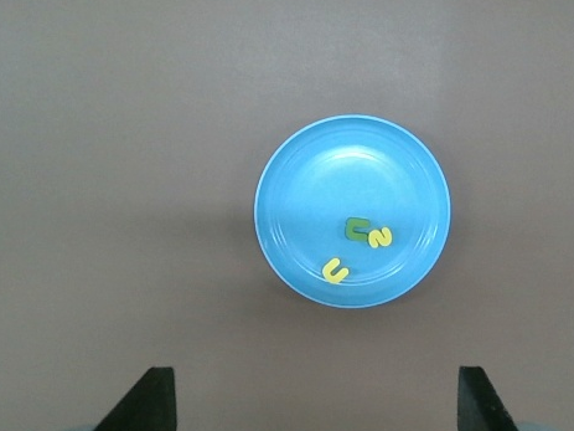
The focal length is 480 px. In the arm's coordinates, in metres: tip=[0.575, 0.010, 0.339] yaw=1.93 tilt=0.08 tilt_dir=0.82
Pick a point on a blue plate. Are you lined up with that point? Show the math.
Blue plate: pixel (342, 168)
Spot straight below the gripper: (326, 202)
Gap right in the picture ≈ 0.017 m
Gap up in the picture ≈ 0.035 m
Picture right, in the arm's axes = (cos(yaw), sin(yaw)) = (cos(1.93), sin(1.93)) = (-0.352, 0.936)
Picture up, in the arm's axes = (-sin(yaw), cos(yaw)) = (-0.936, -0.352)
Move = gap right × picture right + gap up × picture up = 0.017 × (-0.352, 0.936) + 0.035 × (-0.936, -0.352) = (-0.039, 0.004) m
New position = tip + move = (0.575, 0.010) + (-0.039, 0.004) = (0.536, 0.014) m
Distance to move = √((-0.039)² + 0.004²) = 0.039 m
Lined up (within 0.02 m)? 0.039 ≥ 0.02, so no
